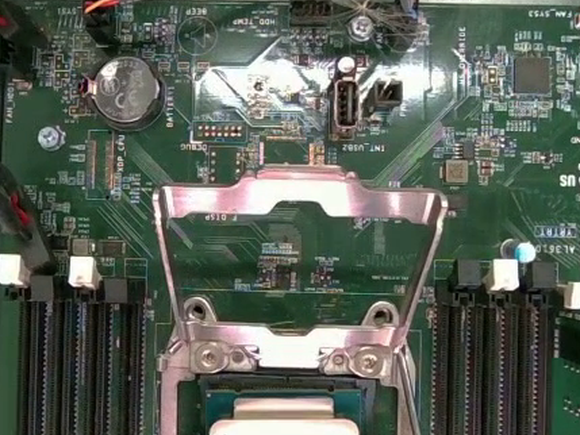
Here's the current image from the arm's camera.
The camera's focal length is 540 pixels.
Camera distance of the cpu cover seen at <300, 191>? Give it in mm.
Close to 109 millimeters.
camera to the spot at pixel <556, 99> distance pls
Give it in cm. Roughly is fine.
17 centimeters from the camera.
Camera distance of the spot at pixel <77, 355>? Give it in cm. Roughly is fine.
It's 16 centimeters away.
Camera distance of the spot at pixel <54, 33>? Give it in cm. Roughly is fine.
The camera is 16 centimeters from the spot at pixel <54, 33>.
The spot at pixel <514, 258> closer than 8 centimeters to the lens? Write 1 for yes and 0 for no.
0
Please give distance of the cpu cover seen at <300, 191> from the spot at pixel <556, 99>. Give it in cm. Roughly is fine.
Just about 10 centimeters.
